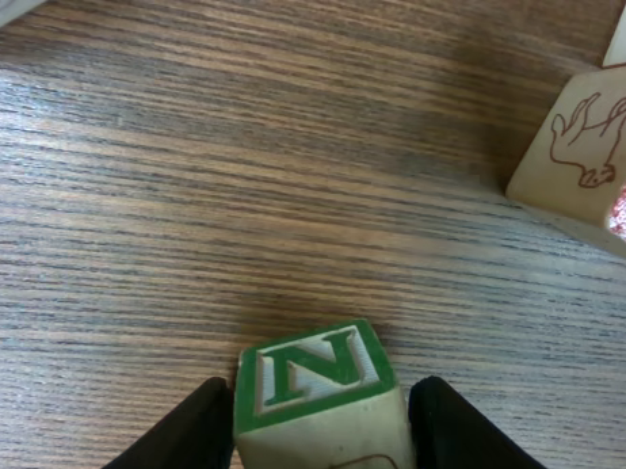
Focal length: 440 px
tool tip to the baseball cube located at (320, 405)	22 mm
